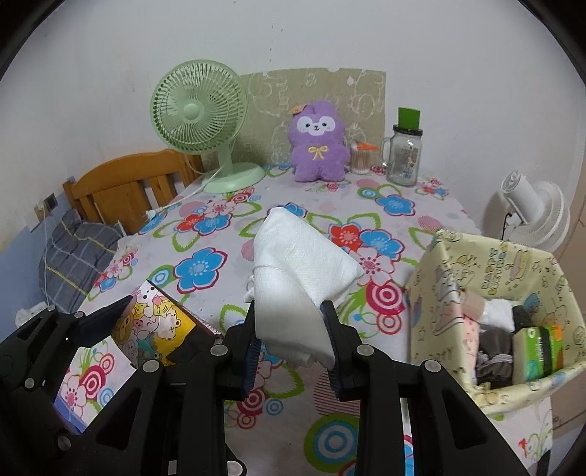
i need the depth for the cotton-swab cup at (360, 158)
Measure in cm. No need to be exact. 51 cm
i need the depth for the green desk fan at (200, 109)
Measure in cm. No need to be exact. 35 cm
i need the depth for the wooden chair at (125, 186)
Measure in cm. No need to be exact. 71 cm
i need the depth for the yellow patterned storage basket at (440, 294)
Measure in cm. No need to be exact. 14 cm
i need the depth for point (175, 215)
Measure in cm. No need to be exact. 45 cm
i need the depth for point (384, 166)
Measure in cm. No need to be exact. 58 cm
